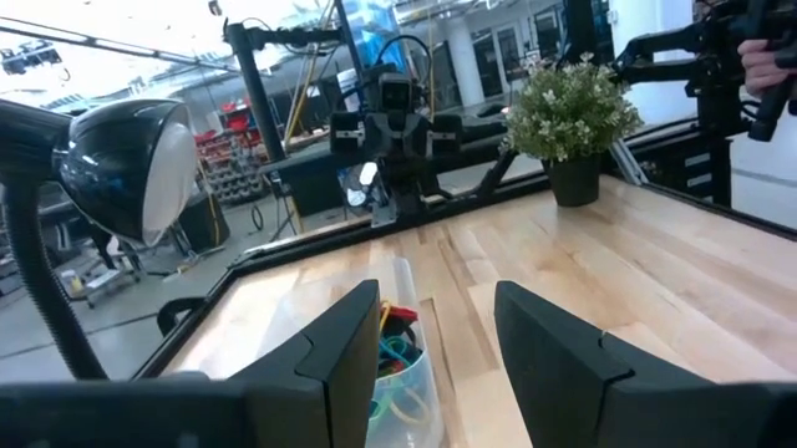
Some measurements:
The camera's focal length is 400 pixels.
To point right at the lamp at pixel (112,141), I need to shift 223 mm left and 15 mm up.
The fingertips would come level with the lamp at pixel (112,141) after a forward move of 199 mm.
